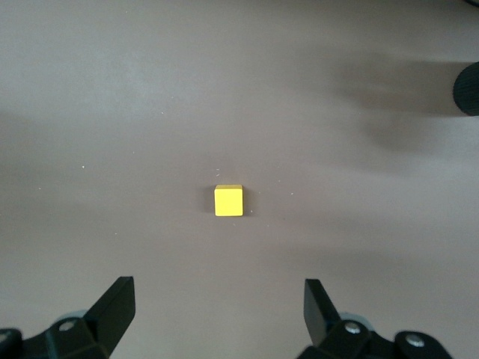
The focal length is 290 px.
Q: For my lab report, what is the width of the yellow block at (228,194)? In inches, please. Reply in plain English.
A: The yellow block at (228,194) measures 1.9 in across.
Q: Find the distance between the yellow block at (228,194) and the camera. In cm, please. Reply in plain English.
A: Measured from the camera, the yellow block at (228,194) is 52.3 cm away.
